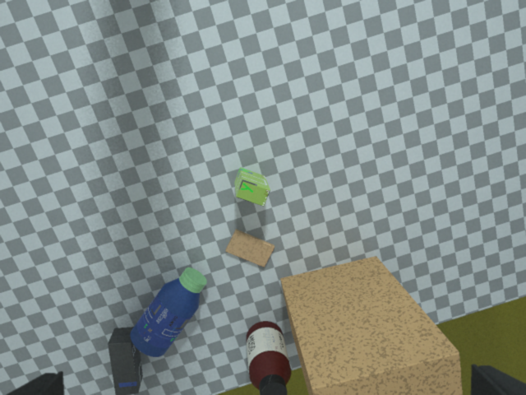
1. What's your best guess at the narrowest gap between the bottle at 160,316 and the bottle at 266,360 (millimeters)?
80 millimetres
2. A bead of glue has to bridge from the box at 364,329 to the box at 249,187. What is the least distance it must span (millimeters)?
120 millimetres
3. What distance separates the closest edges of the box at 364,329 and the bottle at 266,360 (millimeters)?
12 millimetres
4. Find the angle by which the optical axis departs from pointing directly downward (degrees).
17 deg
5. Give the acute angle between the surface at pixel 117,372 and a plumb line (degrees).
90 deg
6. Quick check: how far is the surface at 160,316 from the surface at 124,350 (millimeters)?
72 millimetres
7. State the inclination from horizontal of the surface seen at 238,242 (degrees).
0 deg
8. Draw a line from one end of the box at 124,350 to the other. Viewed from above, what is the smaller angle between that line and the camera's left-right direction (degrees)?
89 deg
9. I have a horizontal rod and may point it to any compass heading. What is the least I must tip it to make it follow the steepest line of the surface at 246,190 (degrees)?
0 deg
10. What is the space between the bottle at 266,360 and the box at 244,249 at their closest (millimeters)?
80 millimetres
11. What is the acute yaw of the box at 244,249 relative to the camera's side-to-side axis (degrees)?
26 deg
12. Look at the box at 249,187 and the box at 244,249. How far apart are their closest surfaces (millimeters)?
54 millimetres
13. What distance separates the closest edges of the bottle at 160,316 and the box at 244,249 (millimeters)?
39 millimetres
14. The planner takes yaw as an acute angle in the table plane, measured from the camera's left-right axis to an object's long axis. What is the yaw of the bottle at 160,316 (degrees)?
54 deg
